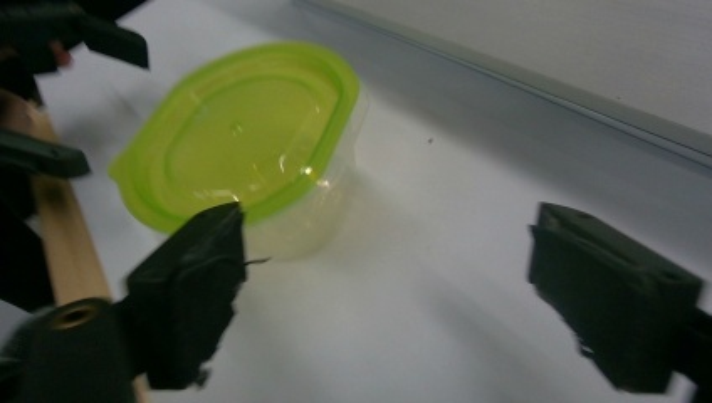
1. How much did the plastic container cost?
Can't tell from the photo.
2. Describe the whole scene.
A clear plastic container with a bright green lid sits on a white surface. Dark gripper fingers reach in from the left and right, and more dark parts show at the upper left beside a light wooden strip. The image is somewhat blurry.
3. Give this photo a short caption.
Lidded plastic container near a robot gripper
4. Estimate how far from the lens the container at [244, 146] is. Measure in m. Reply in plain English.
The distance between the lens and the container at [244, 146] is 0.149 m.
